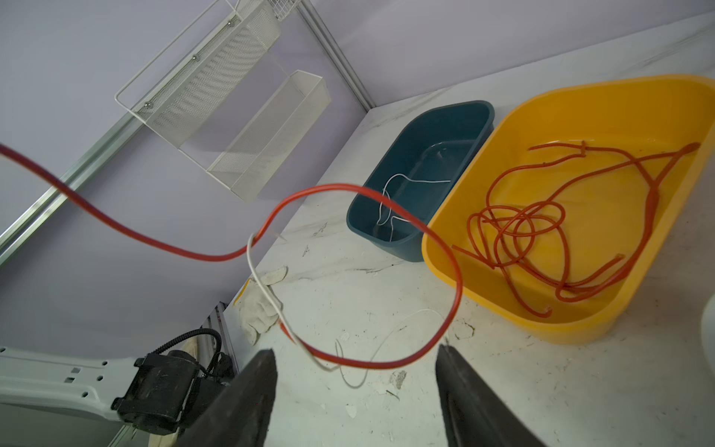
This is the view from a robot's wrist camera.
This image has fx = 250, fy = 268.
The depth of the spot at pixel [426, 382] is 26 cm.
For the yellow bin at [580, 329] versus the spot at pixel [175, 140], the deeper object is the spot at pixel [175, 140].
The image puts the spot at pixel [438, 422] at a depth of 23 cm.
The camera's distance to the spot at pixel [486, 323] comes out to 25 cm.
